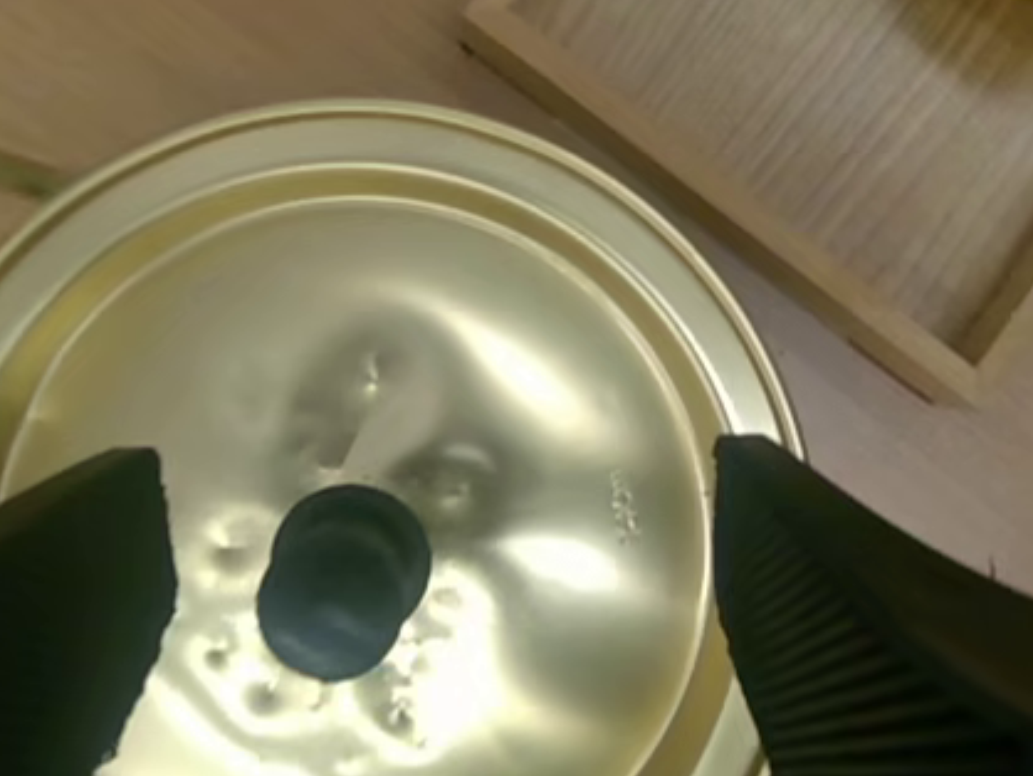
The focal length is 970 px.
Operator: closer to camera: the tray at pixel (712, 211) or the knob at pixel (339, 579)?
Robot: knob
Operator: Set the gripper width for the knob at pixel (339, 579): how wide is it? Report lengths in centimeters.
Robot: 2.4
